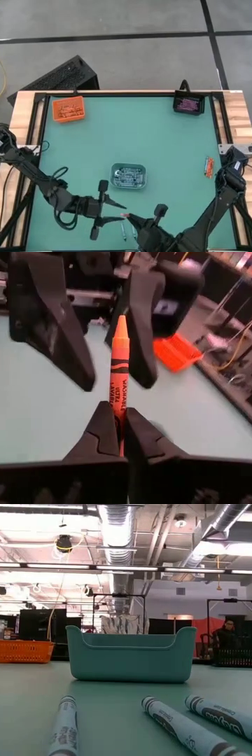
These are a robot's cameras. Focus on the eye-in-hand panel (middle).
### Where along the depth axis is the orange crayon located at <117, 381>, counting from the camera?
Roughly 10.2 cm

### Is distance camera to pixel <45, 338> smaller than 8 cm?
No

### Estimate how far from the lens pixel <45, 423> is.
Roughly 35.2 cm

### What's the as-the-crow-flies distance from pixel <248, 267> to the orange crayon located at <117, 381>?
Roughly 396.9 cm

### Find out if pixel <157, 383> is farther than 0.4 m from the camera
Yes

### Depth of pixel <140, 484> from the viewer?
Roughly 7.2 cm

